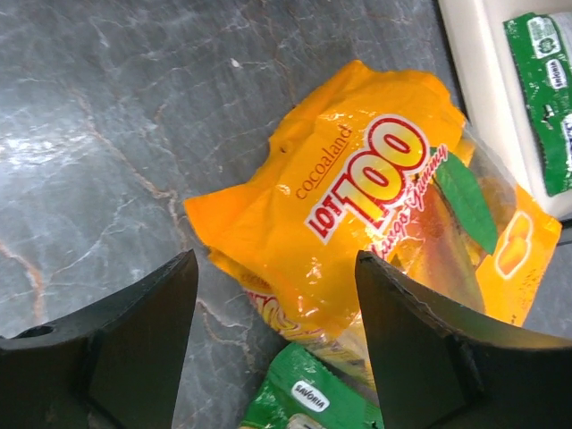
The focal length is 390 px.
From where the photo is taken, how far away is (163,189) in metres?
0.18

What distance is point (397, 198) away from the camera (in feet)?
0.55

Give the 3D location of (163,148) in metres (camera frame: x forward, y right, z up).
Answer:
(0.187, -0.060, 0.032)

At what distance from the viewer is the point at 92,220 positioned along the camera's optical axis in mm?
170

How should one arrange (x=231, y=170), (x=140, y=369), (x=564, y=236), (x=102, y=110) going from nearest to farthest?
(x=140, y=369), (x=102, y=110), (x=231, y=170), (x=564, y=236)

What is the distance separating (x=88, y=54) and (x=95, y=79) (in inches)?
0.44

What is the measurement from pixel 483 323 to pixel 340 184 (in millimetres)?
100

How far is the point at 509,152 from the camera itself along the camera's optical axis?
0.903 feet

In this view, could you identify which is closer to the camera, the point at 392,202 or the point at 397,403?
the point at 397,403

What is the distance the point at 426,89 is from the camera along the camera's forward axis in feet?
0.59

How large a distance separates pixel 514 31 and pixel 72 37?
29.1 centimetres

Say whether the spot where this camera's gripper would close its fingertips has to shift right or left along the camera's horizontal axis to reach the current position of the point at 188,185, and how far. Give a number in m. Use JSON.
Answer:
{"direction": "left", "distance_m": 0.045}

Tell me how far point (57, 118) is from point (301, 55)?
13.6 cm

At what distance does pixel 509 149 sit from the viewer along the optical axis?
0.28 m

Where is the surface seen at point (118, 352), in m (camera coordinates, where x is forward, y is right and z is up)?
(0.075, -0.033, -0.027)

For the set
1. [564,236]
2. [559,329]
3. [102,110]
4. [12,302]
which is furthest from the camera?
[559,329]

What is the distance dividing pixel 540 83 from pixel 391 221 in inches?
8.30

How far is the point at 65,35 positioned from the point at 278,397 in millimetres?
195

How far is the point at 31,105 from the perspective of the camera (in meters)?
0.16

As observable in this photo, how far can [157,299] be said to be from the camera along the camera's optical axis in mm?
98

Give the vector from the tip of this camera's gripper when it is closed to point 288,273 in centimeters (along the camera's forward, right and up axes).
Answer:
(0.5, 0.5, -0.7)

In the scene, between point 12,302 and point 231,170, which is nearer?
point 12,302

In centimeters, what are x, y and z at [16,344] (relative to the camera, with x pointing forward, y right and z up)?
(6.0, -4.3, -2.1)

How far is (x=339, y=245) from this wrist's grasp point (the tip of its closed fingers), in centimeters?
3.0

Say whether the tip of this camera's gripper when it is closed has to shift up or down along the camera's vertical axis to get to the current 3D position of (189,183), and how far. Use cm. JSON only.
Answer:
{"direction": "up", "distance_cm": 3.3}

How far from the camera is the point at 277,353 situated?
8.20 inches
